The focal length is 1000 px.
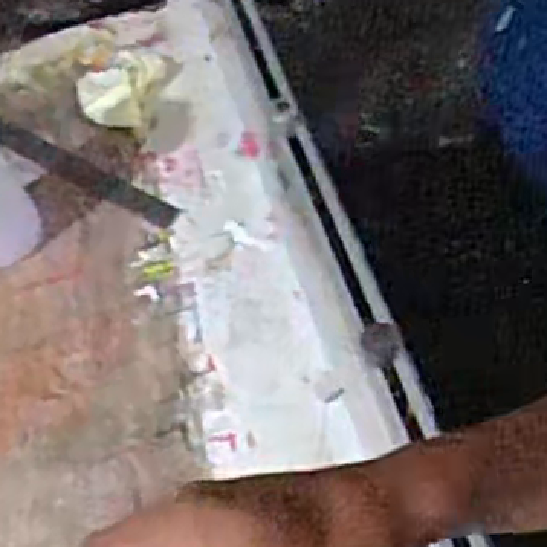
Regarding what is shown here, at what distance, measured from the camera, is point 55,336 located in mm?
955

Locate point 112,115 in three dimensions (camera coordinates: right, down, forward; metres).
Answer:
(-0.174, -0.173, 1.094)

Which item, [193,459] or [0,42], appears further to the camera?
[0,42]

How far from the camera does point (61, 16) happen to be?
254.9 centimetres

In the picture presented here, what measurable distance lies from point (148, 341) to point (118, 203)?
0.569 ft

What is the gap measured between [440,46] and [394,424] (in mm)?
689

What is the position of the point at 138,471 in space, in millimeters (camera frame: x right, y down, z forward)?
(-111, 163, 879)

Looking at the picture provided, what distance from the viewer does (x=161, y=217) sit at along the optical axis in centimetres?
102.7

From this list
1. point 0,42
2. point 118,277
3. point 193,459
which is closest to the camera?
point 193,459

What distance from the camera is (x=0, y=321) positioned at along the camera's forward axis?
38.37 inches

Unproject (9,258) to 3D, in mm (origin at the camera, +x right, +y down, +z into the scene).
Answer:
(-255, -17, 1012)

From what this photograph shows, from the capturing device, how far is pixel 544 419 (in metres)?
0.45

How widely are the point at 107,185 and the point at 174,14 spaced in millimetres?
281

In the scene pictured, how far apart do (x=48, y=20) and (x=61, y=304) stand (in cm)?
176.7

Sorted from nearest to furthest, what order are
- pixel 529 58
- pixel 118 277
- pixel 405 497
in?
pixel 405 497 → pixel 118 277 → pixel 529 58

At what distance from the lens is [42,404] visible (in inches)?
36.24

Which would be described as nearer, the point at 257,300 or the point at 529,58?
the point at 257,300

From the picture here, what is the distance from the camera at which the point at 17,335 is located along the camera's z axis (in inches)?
37.93

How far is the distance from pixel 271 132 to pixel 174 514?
26.47 inches

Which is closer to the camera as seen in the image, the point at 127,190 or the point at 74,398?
the point at 74,398

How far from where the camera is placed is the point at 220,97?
111.4cm

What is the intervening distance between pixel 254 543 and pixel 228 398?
0.51 metres

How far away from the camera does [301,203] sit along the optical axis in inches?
39.23
